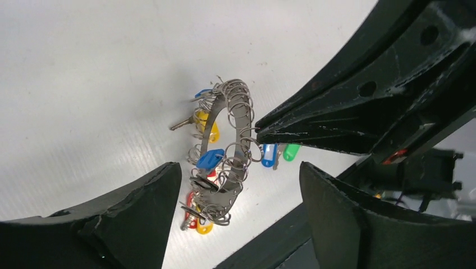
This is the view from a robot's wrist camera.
[request] Distance from the end of the fingers to the yellow tag at pixel column 215, row 138, please.
[reply] 20.4 centimetres
[request] Tell the distance of the fingers tips to the blue key at pixel column 270, row 155.
[reply] 24.2 centimetres
[request] Is it a move to the right to line the TCP up with the blue tag at pixel column 209, row 161?
[reply] no
[request] So how far away from us is the green tag at pixel column 288, row 151 in this picture?
[reply] 40.1 centimetres
[request] Sideways distance, fingertips to the green tag at pixel column 288, row 151?
[reply] 7.7 centimetres right
[request] Tell me how much farther the gripper must advance to line up with the blue tag at pixel column 209, row 161.
[reply] 5.2 centimetres
